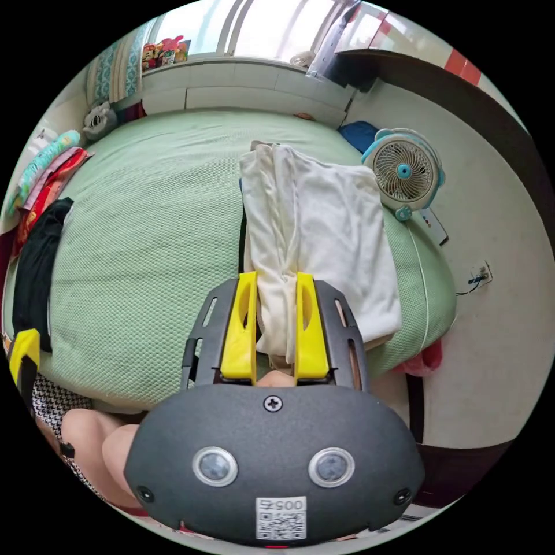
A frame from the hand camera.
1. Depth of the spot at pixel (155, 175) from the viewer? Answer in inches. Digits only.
13.1
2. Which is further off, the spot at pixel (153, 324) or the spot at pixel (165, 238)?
spot at pixel (165, 238)
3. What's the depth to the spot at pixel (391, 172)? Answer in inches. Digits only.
15.5
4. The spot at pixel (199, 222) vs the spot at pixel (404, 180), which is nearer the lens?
spot at pixel (199, 222)
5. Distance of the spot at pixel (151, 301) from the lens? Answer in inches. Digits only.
8.9
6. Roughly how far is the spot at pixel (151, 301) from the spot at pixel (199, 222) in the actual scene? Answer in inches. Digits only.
7.2
